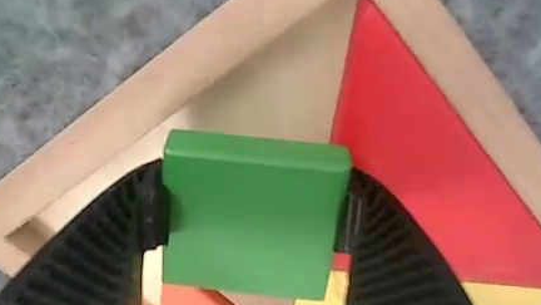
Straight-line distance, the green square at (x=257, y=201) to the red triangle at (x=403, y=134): 0.035 m.
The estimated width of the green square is 0.034 m.
